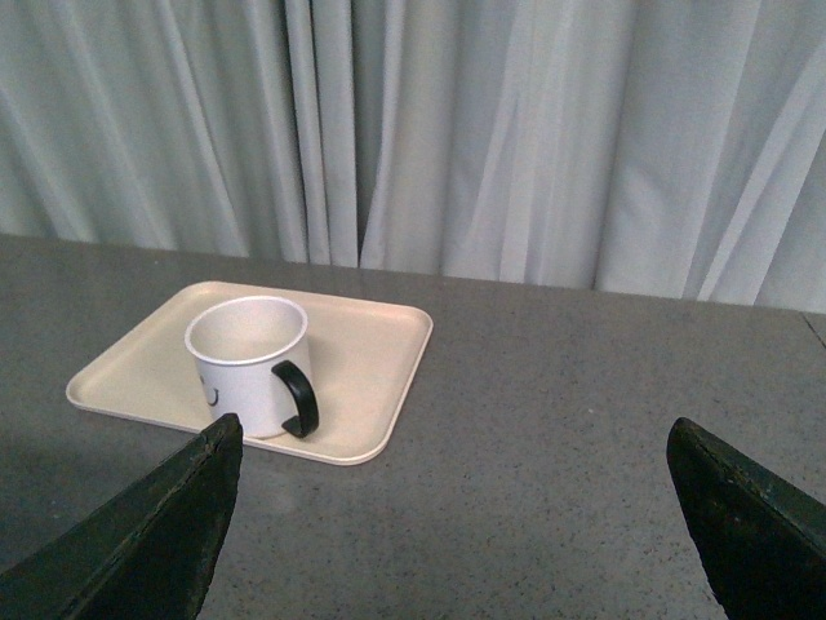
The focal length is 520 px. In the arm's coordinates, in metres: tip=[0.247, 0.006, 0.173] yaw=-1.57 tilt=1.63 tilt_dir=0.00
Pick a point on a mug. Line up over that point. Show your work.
Mug: at (248, 342)
Spot straight below the gripper: below the image
Gap right in the image ≈ -0.157 m
Gap up in the image ≈ 0.315 m
Image right, in the arm's axes = (cos(yaw), sin(yaw)) = (cos(-1.57), sin(-1.57)) = (0.001, -1.000)
Image up, in the arm's axes = (-sin(yaw), cos(yaw)) = (1.000, 0.001)
Move = gap right × image right + gap up × image up = -0.157 × (0.001, -1.000) + 0.315 × (1.000, 0.001) = (0.315, 0.157) m
Target = tip + move = (0.247, 0.006) + (0.315, 0.157) = (0.562, 0.163) m
Length of the move = √(0.315² + 0.157²) = 0.352 m
Lined up before the move (within 0.02 m)? 0.352 ≥ 0.02, so no
